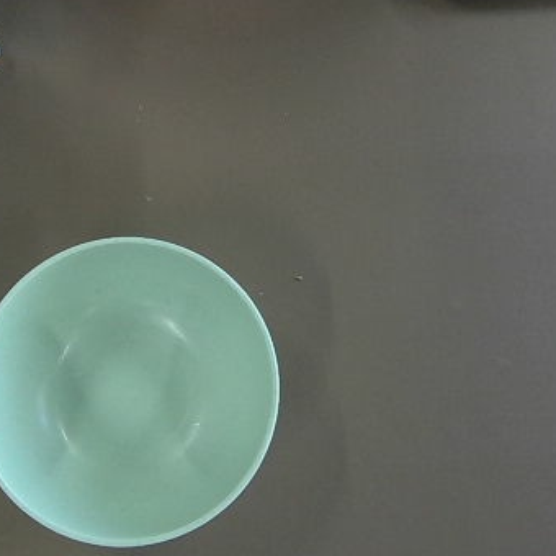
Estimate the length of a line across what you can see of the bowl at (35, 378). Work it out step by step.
Actual span ≈ 13.5 cm
Edge pixels: (124, 237), (124, 547)
Apparent span = 547 − 237 = 310 px
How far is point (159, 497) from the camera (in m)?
0.355
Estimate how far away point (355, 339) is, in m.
0.397
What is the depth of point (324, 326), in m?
0.398
